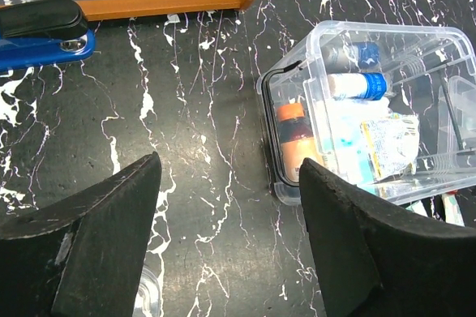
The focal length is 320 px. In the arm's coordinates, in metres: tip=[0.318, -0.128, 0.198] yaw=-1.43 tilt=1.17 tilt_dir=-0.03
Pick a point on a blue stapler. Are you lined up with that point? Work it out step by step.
Blue stapler: pixel (40, 32)
Going straight down, the gripper lands at: (160, 188)
Error right in the picture ~ -0.116 m
Error up in the picture ~ 0.117 m
Picture right, in the arm's axes = (cos(yaw), sin(yaw)) = (cos(-1.43), sin(-1.43)) = (0.140, -0.990)
Picture up, in the arm's axes = (-sin(yaw), cos(yaw)) = (0.990, 0.140)
Move = error right * picture right + error up * picture up = -0.116 * (0.140, -0.990) + 0.117 * (0.990, 0.140) = (0.100, 0.131) m
Goal = tip + move = (0.318, -0.128) + (0.100, 0.131) = (0.418, 0.003) m
Distance to move = sqrt(0.100**2 + 0.131**2) = 0.165 m
Lined up (within 0.02 m)? 0.165 >= 0.02, so no
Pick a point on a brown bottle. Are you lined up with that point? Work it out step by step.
Brown bottle: pixel (296, 134)
Going straight down, the gripper lands at: (160, 188)
Error right in the picture ~ 0.130 m
Error up in the picture ~ 0.057 m
Picture right, in the arm's axes = (cos(yaw), sin(yaw)) = (cos(-1.43), sin(-1.43)) = (0.140, -0.990)
Picture up, in the arm's axes = (-sin(yaw), cos(yaw)) = (0.990, 0.140)
Move = error right * picture right + error up * picture up = 0.130 * (0.140, -0.990) + 0.057 * (0.990, 0.140) = (0.075, -0.121) m
Goal = tip + move = (0.318, -0.128) + (0.075, -0.121) = (0.393, -0.249) m
Distance to move = sqrt(0.075**2 + (-0.121)**2) = 0.142 m
Lined up (within 0.02 m)? 0.142 >= 0.02, so no
